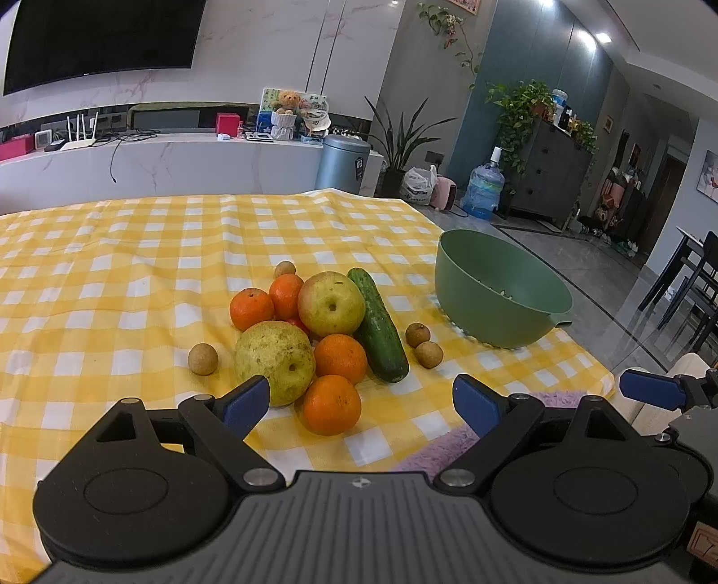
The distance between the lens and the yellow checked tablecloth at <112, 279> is 12.3 in.
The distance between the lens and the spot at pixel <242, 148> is 59.5 in.
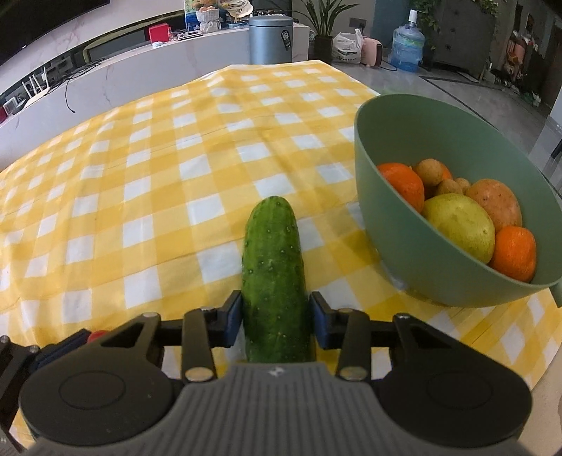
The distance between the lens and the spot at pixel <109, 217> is 8.3 in.
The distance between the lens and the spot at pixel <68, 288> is 6.4 in.
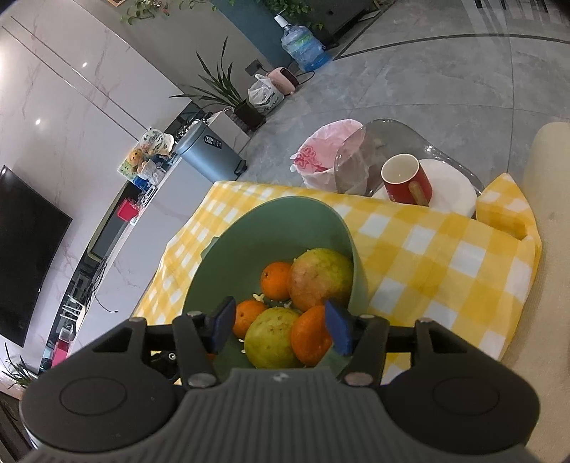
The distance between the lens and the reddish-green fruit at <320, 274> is 8.4 in.
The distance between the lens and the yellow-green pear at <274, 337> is 8.1 in.
